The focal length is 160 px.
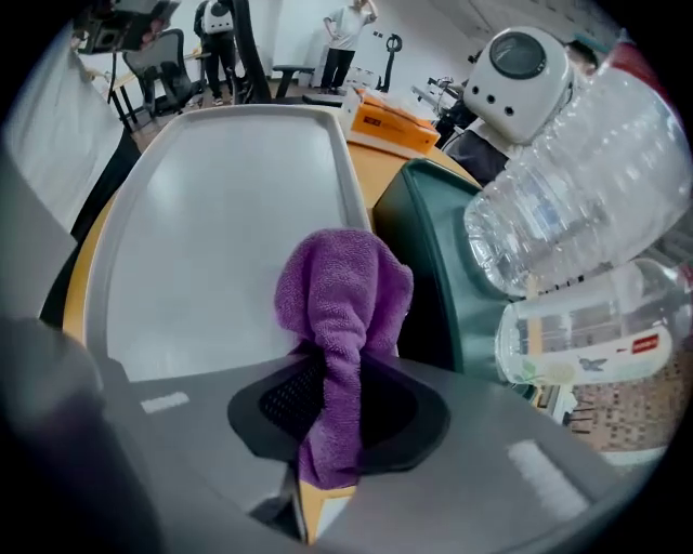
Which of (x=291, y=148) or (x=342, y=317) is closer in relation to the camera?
(x=342, y=317)

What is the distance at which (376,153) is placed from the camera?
235 mm

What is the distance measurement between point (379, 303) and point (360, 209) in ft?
0.275

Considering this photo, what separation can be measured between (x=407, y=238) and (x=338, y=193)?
0.298ft

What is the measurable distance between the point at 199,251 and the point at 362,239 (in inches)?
5.14

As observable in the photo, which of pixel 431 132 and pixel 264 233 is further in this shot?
pixel 431 132

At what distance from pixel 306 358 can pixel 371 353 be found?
41 millimetres

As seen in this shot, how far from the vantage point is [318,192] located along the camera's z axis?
158mm

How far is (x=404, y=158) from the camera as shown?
9.91 inches

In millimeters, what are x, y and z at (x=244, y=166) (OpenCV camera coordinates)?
(-108, -116, 143)

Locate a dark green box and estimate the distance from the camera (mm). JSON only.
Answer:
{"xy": [434, 261], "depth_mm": 98}

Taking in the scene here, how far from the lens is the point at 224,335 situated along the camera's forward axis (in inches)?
3.94

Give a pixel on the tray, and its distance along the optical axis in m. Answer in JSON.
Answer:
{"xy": [217, 228], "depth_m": 0.117}

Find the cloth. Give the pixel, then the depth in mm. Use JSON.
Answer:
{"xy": [343, 298], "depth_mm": 101}

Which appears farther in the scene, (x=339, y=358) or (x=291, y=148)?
(x=291, y=148)

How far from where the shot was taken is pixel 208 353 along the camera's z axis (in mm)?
93

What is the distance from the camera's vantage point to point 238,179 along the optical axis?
0.136m

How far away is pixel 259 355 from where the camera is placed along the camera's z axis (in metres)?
0.104

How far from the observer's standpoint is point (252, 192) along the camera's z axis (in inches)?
5.39

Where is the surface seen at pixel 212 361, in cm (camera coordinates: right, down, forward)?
(-9.7, 6.6, 9.2)
